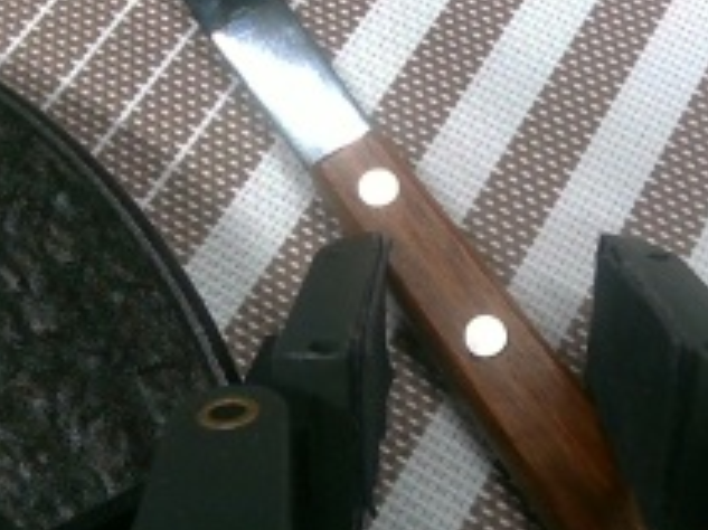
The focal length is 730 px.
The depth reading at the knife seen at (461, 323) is 102 mm.
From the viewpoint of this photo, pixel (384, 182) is 113 mm away.
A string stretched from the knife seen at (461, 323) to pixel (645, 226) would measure 36 mm.
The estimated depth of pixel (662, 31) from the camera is 122 mm.
